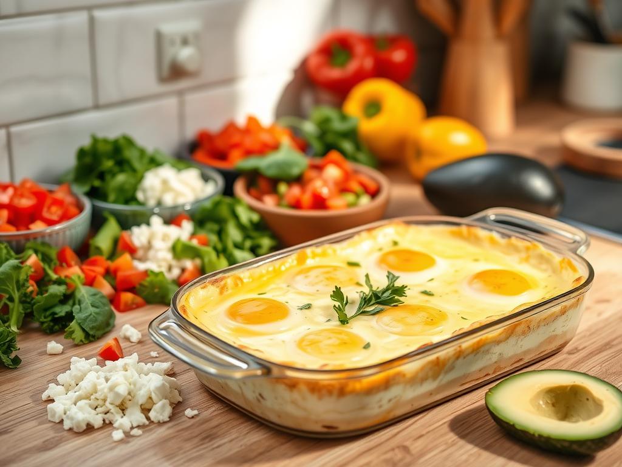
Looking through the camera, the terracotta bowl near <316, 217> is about 1.256 m away.
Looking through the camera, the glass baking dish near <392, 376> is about 0.949 m away.
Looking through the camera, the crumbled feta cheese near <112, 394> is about 0.989 m away.
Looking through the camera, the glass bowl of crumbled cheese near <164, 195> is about 1.259 m away.
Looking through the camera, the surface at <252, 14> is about 1.478 m away.
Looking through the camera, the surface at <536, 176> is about 1.319 m away.
